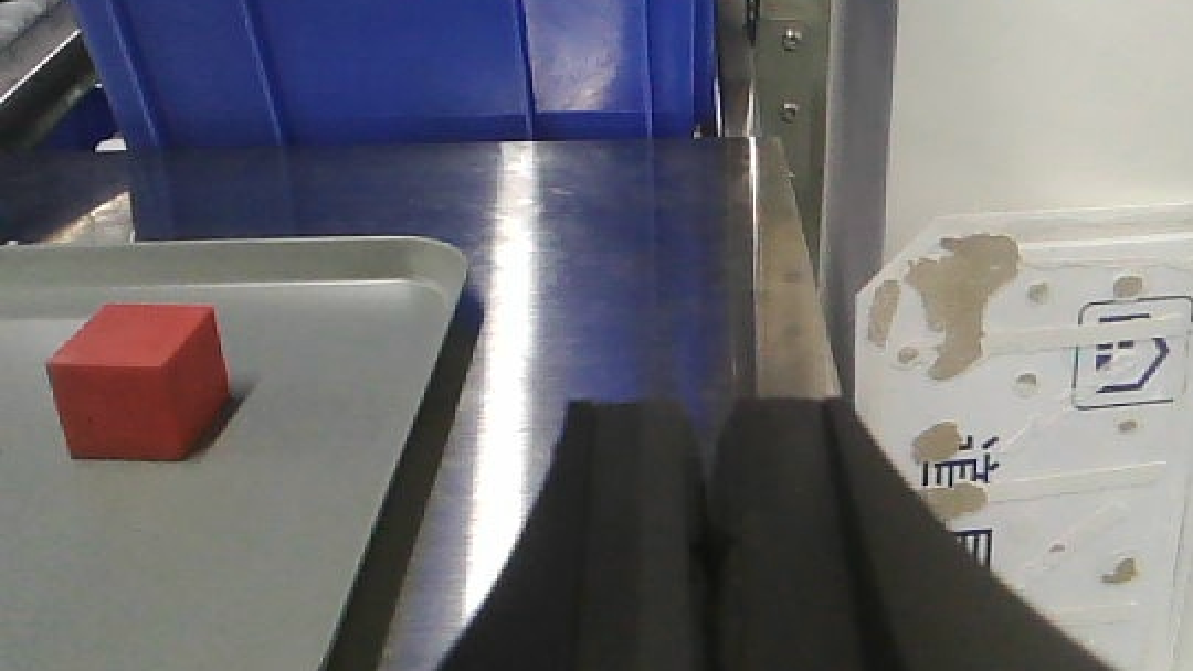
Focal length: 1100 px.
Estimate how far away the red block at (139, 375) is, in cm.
34.8
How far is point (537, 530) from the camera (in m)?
0.09
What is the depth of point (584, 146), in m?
0.57
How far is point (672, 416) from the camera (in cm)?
10.8
